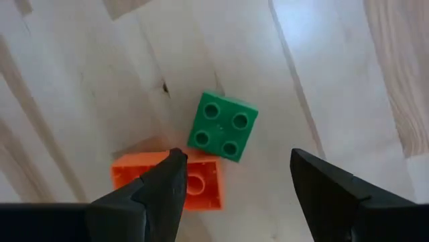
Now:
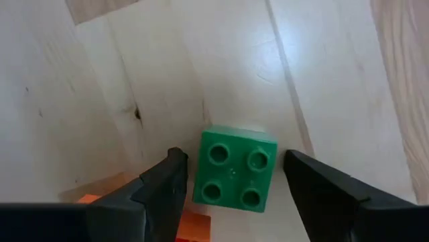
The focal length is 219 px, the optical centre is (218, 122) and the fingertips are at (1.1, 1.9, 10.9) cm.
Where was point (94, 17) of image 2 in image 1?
[126, 13]
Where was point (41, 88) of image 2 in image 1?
[92, 73]
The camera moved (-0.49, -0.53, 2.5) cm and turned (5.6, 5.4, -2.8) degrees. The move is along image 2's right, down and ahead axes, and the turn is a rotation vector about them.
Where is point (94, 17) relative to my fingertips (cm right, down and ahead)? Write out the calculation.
In image 1: (126, 13)
Lens distortion: small, but the shift is too small to rely on once the turn is undone
Depth ≈ 9.4 cm
Right of the camera = (x − centre x) × depth ÷ focal length = (94 − 218) × 9.4 ÷ 219 = -5.3 cm
Down from the camera = (y − centre y) × depth ÷ focal length = (17 − 122) × 9.4 ÷ 219 = -4.5 cm
Offset = (right, down, depth) − fingertips = (-5.3, -4.5, 9.4) − (1.1, 1.9, 10.9) = (-6.4, -6.4, -1.5) cm
Between the fingers? no
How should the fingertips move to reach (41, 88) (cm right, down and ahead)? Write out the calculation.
In image 1: (92, 73)
Lens distortion: small
Without the rotation = (92, 73) rotated by (-5.6, -5.4, 2.8) degrees = (68, 86)
Parallax in x = 68 − 41 = 27 px
Pixels from centre = 68 − 218 = -150 px
Depth = (focal length × move right − pixels from centre × move ahead) ÷ parallax = (219 × (-0.49) − (-150) × 2.5) ÷ 27 = (-107.31 − (-375)) ÷ 27 = 267.69 ÷ 27 = 9.9 cm
Right of the camera = (x − centre x) × depth ÷ focal length = (41 − 218) × 9.9 ÷ 219 = -8.0 cm
Down from the camera = (y − centre y) × depth ÷ focal length = (88 − 122) × 9.9 ÷ 219 = -1.5 cm
Offset = (right, down, depth) − fingertips = (-8.0, -1.5, 9.9) − (1.1, 1.9, 10.9) = (-9.1, -3.4, -1.0) cm
Between the fingers? no
